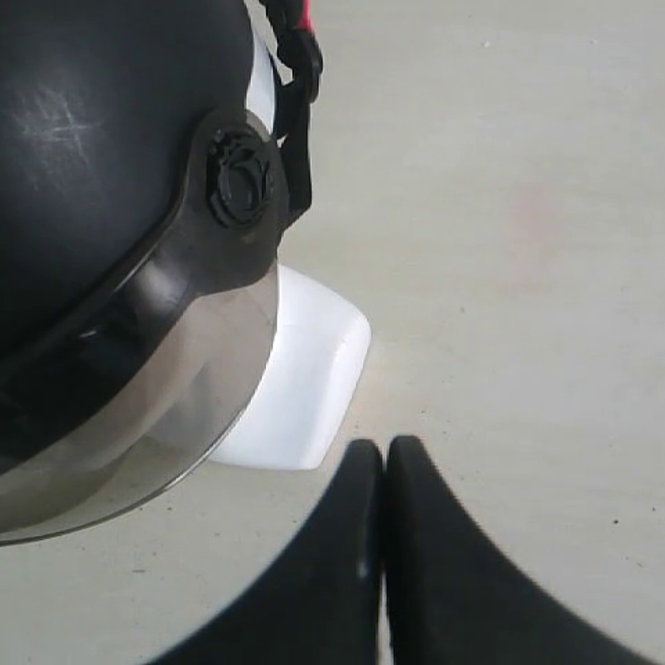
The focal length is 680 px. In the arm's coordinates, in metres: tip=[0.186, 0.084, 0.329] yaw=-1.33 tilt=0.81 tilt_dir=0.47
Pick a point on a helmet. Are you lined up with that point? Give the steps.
Helmet: pixel (126, 160)
Going straight down, the gripper lands at: (501, 581)
Gap right in the image ≈ -0.081 m
Gap up in the image ≈ 0.097 m
Image right, in the arm's axes = (cos(yaw), sin(yaw)) = (cos(-1.33), sin(-1.33)) = (0.238, -0.971)
Image up, in the arm's axes = (-sin(yaw), cos(yaw)) = (0.971, 0.238)
Move = gap right × image right + gap up × image up = -0.081 × (0.238, -0.971) + 0.097 × (0.971, 0.238) = (0.075, 0.102) m
Target = tip + move = (0.186, 0.084) + (0.075, 0.102) = (0.261, 0.186) m
Distance to move = √(0.075² + 0.102²) = 0.127 m
Lined up (within 0.02 m)? 0.127 ≥ 0.02, so no
